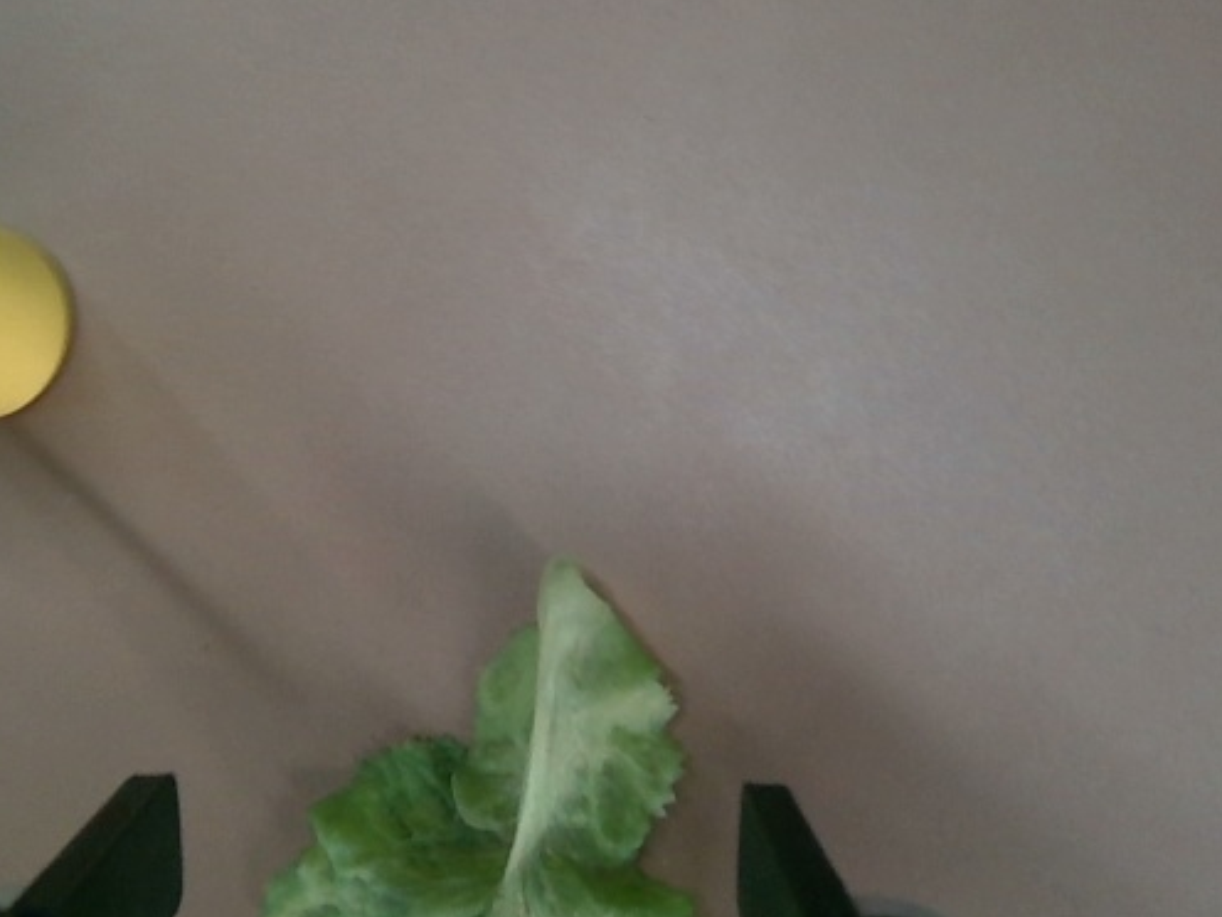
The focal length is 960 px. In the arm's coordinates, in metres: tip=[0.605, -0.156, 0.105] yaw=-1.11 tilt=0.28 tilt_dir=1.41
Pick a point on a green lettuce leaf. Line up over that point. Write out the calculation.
Green lettuce leaf: at (466, 903)
Going straight down, the gripper lands at: (558, 706)
Gap right in the picture ≈ -0.029 m
Gap up in the picture ≈ -0.056 m
Picture right, in the arm's axes = (cos(yaw), sin(yaw)) = (cos(-1.11), sin(-1.11)) = (0.445, -0.896)
Picture up, in the arm's axes = (-sin(yaw), cos(yaw)) = (0.896, 0.445)
Move = gap right * picture right + gap up * picture up = -0.029 * (0.445, -0.896) + (-0.056) * (0.896, 0.445) = (-0.063, 0.001) m
New position = tip + move = (0.605, -0.156) + (-0.063, 0.001) = (0.542, -0.155) m
Length of the move = sqrt((-0.063)^2 + 0.001^2) = 0.063 m
Lined up before the move (within 0.02 m)? 0.063 >= 0.02, so no
